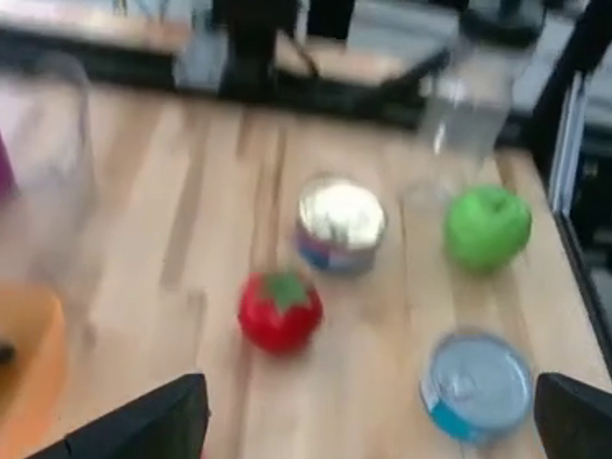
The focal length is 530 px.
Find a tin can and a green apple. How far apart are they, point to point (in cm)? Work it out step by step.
Tin can: pixel (340, 230), depth ~ 47.1 cm
Green apple: pixel (489, 213), depth ~ 47.9 cm
Gap in the image plane ~ 13.6 cm
Depth gap = 47.9 - 47.1 = 0.8 cm
Straight-line distance = sqrt(gap in the image plane**2 + depth gap**2) = sqrt(13.6**2 + 0.8**2) = 13.6 cm
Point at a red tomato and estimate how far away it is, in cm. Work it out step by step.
Position in the image: (281, 309)
Edges: (243, 287), (310, 332)
Apparent span = sqrt((310 - 243)**2 + (332 - 287)**2) = 81 px
Real span ~ 6.0 cm
Distance from the camera = focal length * real span / apparent span = 530 * 6.0 / 81 = 39.3 cm
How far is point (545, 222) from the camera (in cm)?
59.4
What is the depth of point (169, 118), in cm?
59.2
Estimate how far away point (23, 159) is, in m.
0.513
